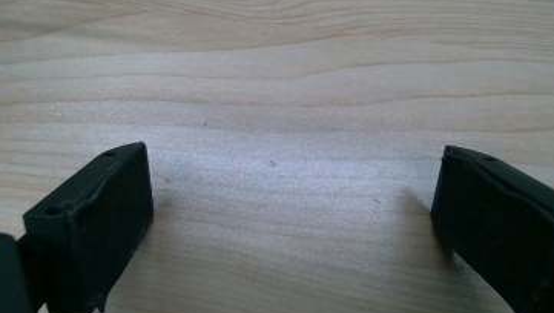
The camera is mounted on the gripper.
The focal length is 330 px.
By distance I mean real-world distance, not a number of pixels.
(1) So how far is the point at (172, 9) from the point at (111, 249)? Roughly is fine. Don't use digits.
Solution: one hundred six millimetres
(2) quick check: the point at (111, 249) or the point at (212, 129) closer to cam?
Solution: the point at (111, 249)
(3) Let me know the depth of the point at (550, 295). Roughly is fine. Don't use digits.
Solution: sixty-three millimetres
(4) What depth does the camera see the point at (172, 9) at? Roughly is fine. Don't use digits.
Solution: one hundred thirty-five millimetres
